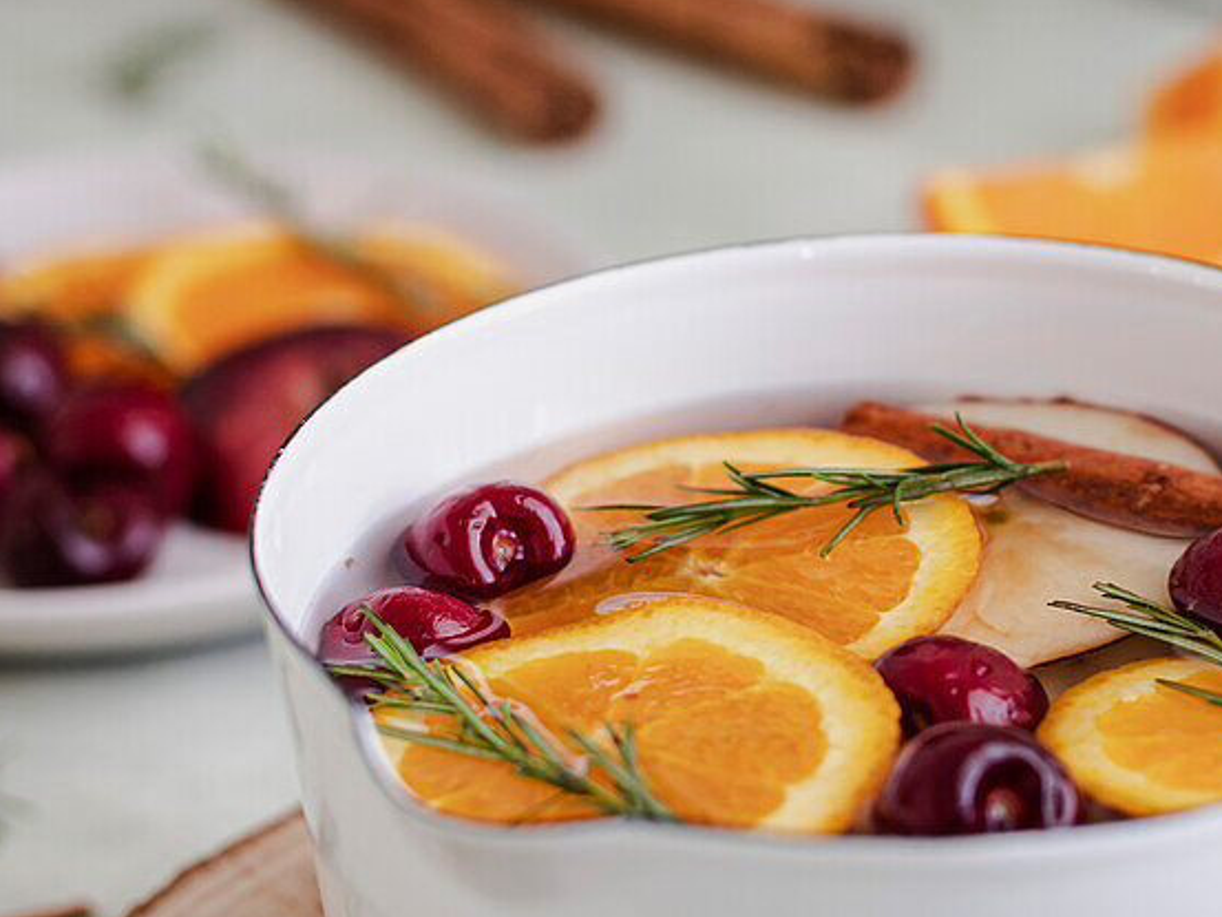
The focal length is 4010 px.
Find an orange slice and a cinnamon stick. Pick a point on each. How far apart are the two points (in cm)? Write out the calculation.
Orange slice: at (683, 721), depth ≈ 45.8 cm
Cinnamon stick: at (1143, 485), depth ≈ 52.0 cm
Gap across the image ≈ 6.2 cm
Depth gap = 52.0 - 45.8 = 6.2 cm
Total distance = sqrt(gap across the image^2 + depth gap^2) = sqrt(6.2^2 + 6.2^2) = 8.8 cm
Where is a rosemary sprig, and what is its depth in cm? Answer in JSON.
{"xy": [829, 491], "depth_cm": 51.7}
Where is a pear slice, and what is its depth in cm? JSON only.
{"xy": [1064, 540], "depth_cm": 51.6}
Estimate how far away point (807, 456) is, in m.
0.523
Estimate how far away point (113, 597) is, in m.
0.647
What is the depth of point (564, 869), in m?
0.423
